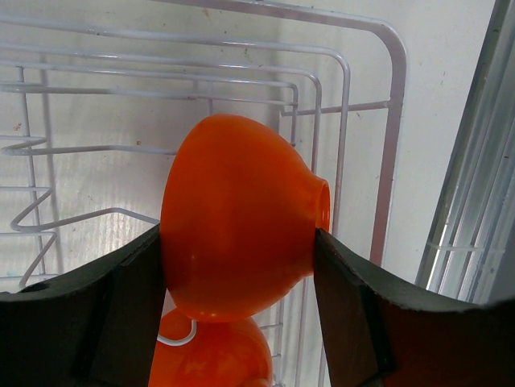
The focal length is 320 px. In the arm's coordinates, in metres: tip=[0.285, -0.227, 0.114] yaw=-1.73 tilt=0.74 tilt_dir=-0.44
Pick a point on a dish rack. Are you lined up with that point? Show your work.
Dish rack: pixel (203, 80)
Where the gripper would land if lowered straight down: (243, 233)
Gap right in the image ≈ -0.010 m
Gap up in the image ≈ 0.087 m
Image right, in the arm's axes = (cos(yaw), sin(yaw)) = (cos(-1.73), sin(-1.73)) = (-0.159, -0.987)
Image up, in the arm's axes = (-sin(yaw), cos(yaw)) = (0.987, -0.159)
Move = gap right × image right + gap up × image up = -0.010 × (-0.159, -0.987) + 0.087 × (0.987, -0.159) = (0.087, -0.004) m
Goal = tip + move = (0.285, -0.227) + (0.087, -0.004) = (0.372, -0.231) m
Length of the move = √(0.087² + (-0.004)²) = 0.087 m
Lined up (within 0.02 m)? 0.087 ≥ 0.02, so no
